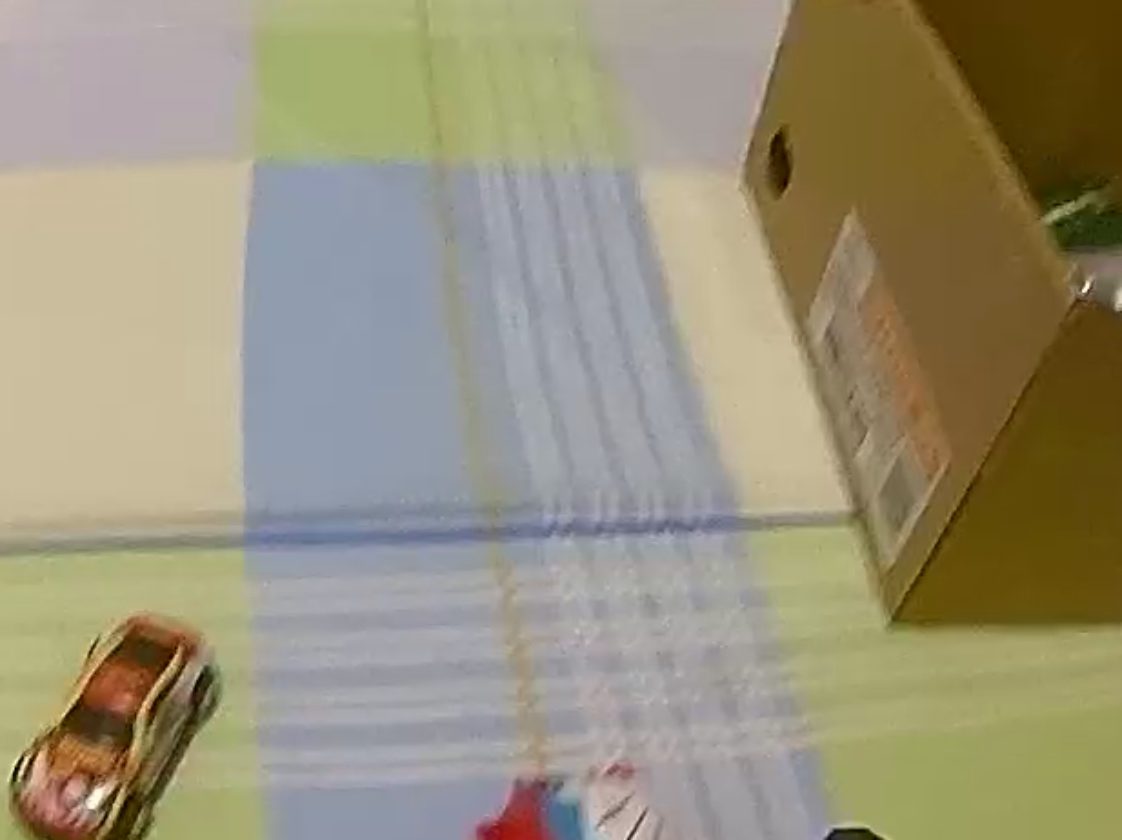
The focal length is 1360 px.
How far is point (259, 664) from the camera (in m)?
0.350
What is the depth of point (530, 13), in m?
0.570
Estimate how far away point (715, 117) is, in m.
0.530
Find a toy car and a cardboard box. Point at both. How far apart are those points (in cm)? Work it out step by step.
Toy car: pixel (90, 780), depth ≈ 30.5 cm
Cardboard box: pixel (1050, 451), depth ≈ 31.2 cm
Difference in the image plane ≈ 24.7 cm
Depth difference = 31.2 - 30.5 = 0.7 cm
Straight-line distance = √(difference in the image plane² + depth difference²) = √(24.7² + 0.7²) = 24.7 cm
